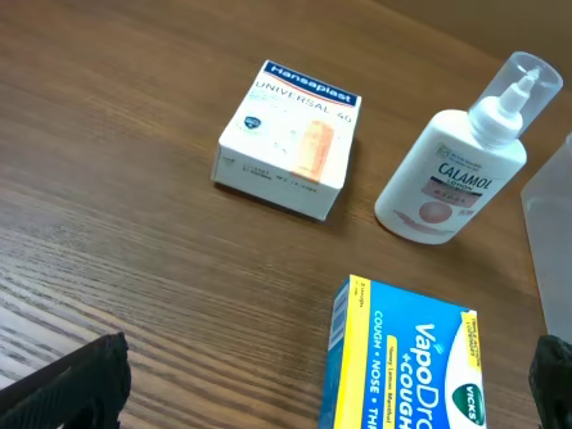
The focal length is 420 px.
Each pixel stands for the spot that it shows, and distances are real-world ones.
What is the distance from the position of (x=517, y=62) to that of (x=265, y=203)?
0.17 metres

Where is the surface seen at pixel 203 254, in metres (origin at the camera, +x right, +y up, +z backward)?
(-0.047, -0.023, -0.249)

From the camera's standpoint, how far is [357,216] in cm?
29.8

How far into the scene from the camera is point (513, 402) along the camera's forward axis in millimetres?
236

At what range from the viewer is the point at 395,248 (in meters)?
0.29

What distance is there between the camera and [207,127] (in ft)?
1.03

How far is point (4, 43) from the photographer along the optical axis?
1.037 feet

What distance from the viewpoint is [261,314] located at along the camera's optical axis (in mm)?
235

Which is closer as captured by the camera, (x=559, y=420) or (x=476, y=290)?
(x=559, y=420)

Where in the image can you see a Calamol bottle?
(460, 170)

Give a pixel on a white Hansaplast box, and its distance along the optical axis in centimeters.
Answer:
(289, 136), 27.0 centimeters

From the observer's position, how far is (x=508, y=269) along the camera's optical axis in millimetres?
302

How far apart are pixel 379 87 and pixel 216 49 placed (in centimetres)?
16.1

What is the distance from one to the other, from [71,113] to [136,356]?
0.569 ft

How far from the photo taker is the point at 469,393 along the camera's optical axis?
0.653 feet

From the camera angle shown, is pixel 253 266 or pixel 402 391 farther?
pixel 253 266

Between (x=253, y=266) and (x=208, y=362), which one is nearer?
(x=208, y=362)

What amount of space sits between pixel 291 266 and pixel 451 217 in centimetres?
11.0

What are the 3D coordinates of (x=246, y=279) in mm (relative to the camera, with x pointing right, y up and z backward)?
(-22, -37, -246)
